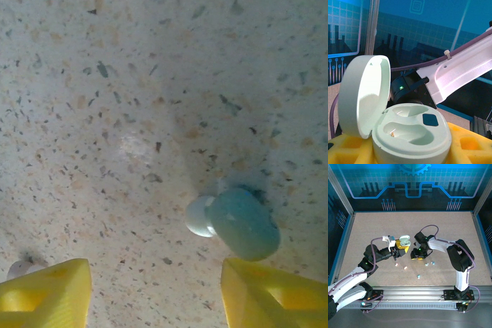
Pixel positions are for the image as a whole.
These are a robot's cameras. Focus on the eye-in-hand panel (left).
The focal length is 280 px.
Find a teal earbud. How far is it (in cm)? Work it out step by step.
Position in the image: (243, 223)
Edges: (197, 199), (279, 243)
Apparent size = sqrt((279 - 197)**2 + (243 - 199)**2) = 93 px
Real size ~ 2.7 cm
Distance from the camera = focal length * real size / apparent size = 280 * 2.7 / 93 = 8.1 cm
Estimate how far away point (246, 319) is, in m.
0.071
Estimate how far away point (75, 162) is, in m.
0.109
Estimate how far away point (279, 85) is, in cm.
6.7
